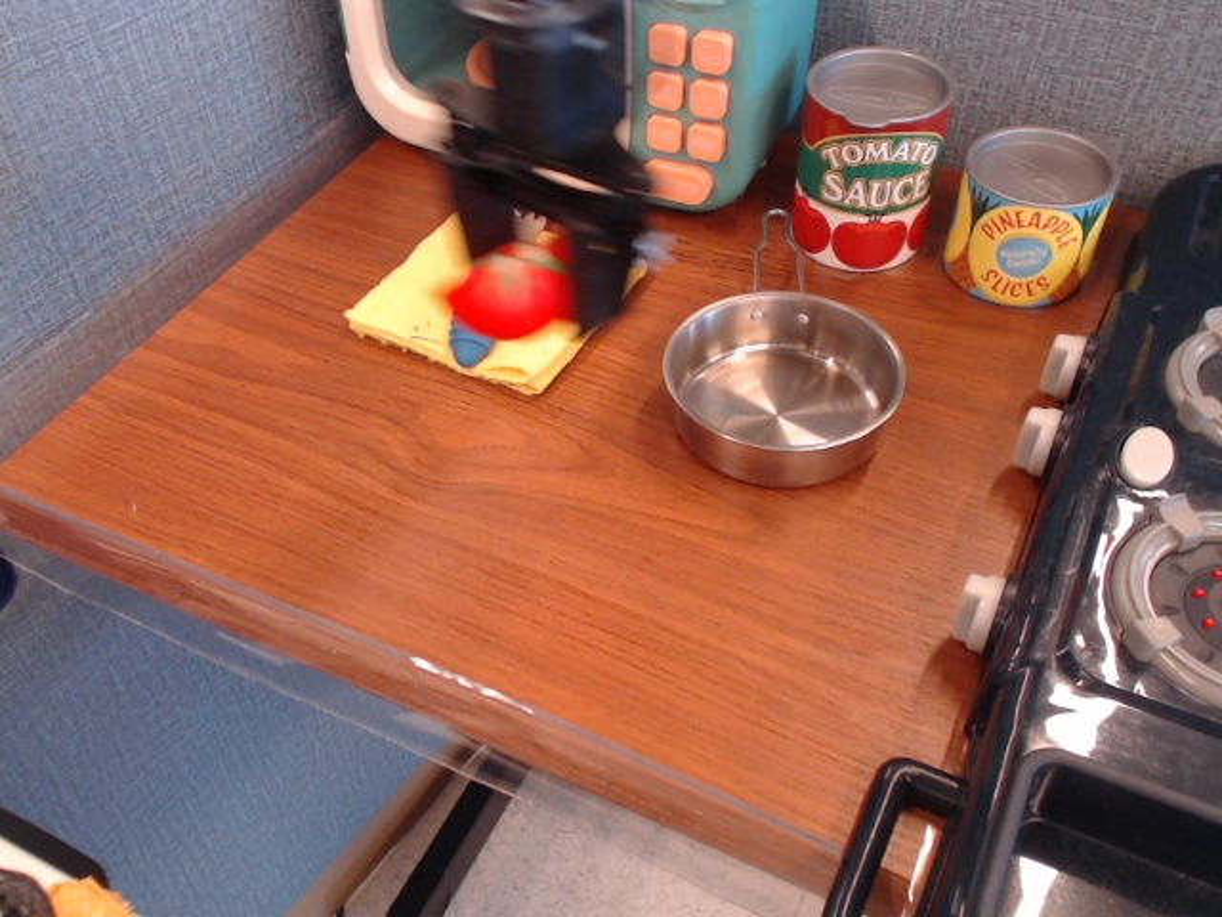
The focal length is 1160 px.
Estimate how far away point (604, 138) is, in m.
0.38
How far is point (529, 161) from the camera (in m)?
0.37
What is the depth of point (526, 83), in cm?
35.8
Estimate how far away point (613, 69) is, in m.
0.37
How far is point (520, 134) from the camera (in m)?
0.37
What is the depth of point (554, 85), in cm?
35.5
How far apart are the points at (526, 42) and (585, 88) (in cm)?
2.5
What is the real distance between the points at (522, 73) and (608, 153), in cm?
3.7
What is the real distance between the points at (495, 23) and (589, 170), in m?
0.05
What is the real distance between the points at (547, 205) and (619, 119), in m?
0.04
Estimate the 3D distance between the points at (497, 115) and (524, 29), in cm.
4.1
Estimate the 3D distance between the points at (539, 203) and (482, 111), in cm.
3.7
